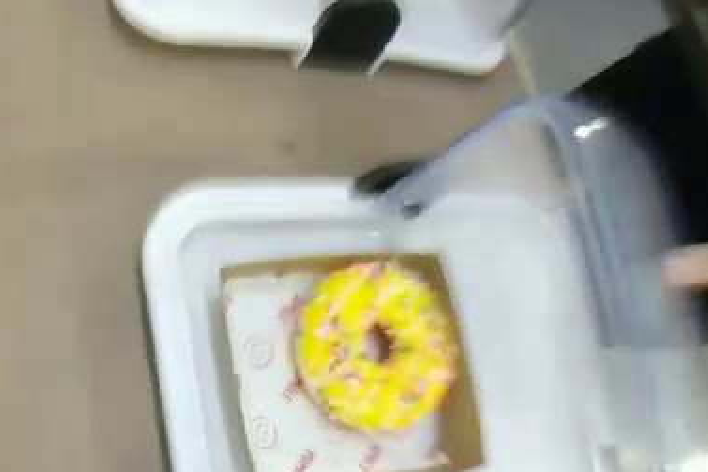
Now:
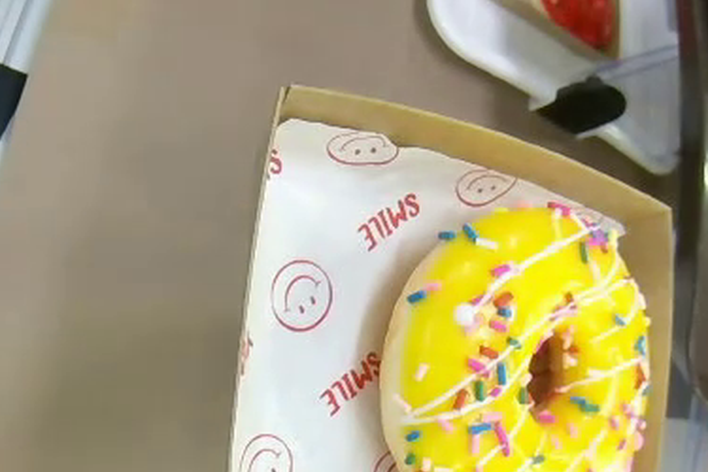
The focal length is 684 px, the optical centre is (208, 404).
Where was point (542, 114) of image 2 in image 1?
[311, 62]
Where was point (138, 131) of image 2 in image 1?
out of view
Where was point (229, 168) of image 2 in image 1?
out of view
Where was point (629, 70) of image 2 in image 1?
out of view
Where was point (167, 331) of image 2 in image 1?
out of view
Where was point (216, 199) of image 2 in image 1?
out of view
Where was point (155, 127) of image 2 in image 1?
out of view
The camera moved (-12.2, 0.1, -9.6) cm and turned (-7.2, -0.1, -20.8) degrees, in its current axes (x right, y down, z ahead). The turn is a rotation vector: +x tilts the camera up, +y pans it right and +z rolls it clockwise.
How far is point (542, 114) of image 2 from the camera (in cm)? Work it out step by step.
Same point in image 1: (311, 62)
Lens distortion: too large to triangulate
Estimated depth ≈ 48.7 cm
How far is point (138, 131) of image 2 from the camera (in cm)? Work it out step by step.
Same point in image 1: out of view, so can't triangulate
Estimated depth ≈ 40.8 cm
